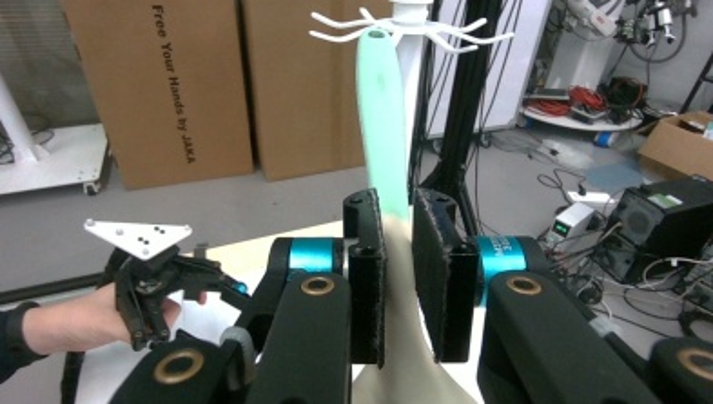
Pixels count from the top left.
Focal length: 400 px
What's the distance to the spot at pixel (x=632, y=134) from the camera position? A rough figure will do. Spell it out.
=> nine feet
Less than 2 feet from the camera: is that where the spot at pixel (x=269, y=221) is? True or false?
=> false
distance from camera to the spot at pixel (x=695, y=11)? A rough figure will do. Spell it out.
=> eight feet
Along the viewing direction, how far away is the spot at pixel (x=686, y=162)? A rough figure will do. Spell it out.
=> seven feet
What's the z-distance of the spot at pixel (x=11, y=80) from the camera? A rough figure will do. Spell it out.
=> seven feet
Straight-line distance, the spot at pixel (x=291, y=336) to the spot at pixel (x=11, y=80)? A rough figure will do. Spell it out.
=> nine feet
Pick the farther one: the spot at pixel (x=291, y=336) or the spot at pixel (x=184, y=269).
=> the spot at pixel (x=184, y=269)
